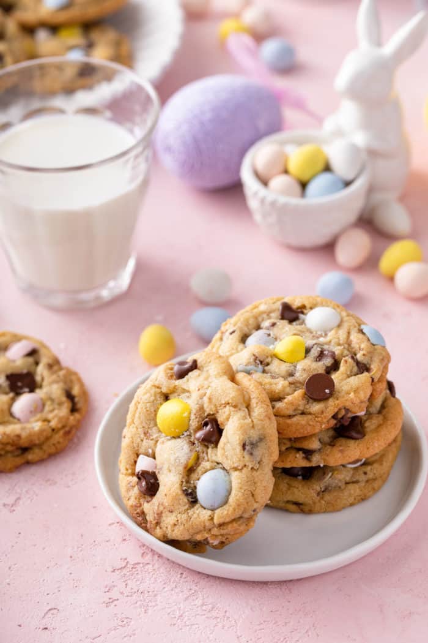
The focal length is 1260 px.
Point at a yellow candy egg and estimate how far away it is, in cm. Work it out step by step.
Position in the image: (399, 256)
Edges: (379, 269), (418, 244)
Span in the image = sqrt((418 - 379)^2 + (269 - 244)^2) = 46 px
True span ≈ 2.5 cm
Distance = focal length * true span / span in the image = 1260 * 2.5 / 46 = 68.5 cm
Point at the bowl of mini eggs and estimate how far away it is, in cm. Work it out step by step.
Position in the image: (305, 187)
Edges: (242, 181), (366, 190)
Span in the image = sqrt((366 - 242)^2 + (190 - 181)^2) = 124 px
True span ≈ 6.8 cm
Distance = focal length * true span / span in the image = 1260 * 6.8 / 124 = 69.1 cm
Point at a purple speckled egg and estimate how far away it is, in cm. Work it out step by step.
Position in the image: (215, 128)
Edges: (165, 166), (266, 88)
Span in the image = sqrt((266 - 165)^2 + (166 - 88)^2) = 128 px
True span ≈ 7.4 cm
Distance = focal length * true span / span in the image = 1260 * 7.4 / 128 = 72.8 cm
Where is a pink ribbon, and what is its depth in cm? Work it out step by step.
Position in the image: (261, 73)
Edges: (228, 37), (321, 121)
Span in the image = sqrt((321 - 228)^2 + (121 - 37)^2) = 125 px
True span ≈ 8.3 cm
Distance = focal length * true span / span in the image = 1260 * 8.3 / 125 = 83.7 cm
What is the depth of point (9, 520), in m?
0.578
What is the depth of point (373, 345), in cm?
56.5
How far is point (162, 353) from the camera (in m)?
0.642
